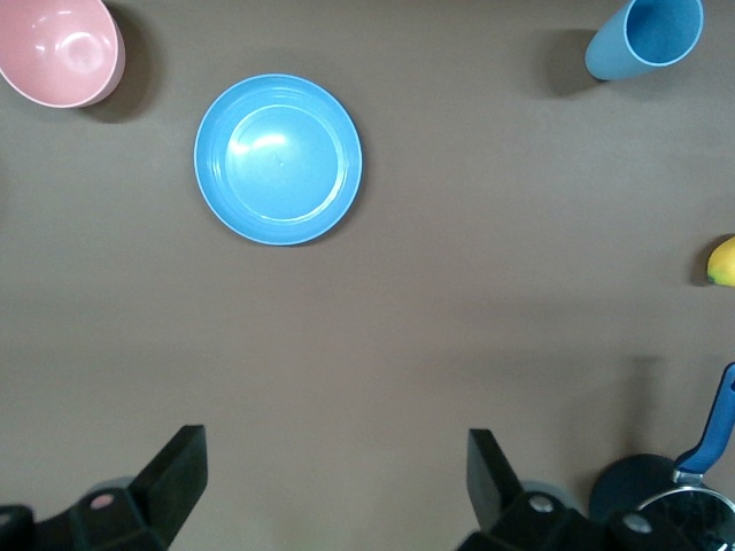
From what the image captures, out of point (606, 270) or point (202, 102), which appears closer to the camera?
point (202, 102)

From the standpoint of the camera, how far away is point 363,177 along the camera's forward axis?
555mm

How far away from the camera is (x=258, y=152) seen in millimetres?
540

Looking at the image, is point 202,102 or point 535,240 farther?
point 535,240

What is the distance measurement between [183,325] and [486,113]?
18.62 inches

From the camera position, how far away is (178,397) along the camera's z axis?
601mm

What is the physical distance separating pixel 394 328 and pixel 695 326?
409 mm

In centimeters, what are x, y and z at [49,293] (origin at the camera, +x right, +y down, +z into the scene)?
(-41.7, 2.1, 57.3)

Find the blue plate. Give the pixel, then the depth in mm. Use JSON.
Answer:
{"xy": [278, 158], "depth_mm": 543}

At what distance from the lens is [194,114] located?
539 mm

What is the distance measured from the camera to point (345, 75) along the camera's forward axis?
0.534 m

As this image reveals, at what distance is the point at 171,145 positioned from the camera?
0.544 m

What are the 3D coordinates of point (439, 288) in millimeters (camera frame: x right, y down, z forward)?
(90, 15, 581)

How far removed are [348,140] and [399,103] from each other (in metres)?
0.078

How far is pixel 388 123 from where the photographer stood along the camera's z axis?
0.545m

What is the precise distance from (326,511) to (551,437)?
337 mm

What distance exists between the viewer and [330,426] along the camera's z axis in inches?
24.12

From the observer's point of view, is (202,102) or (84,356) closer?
(202,102)
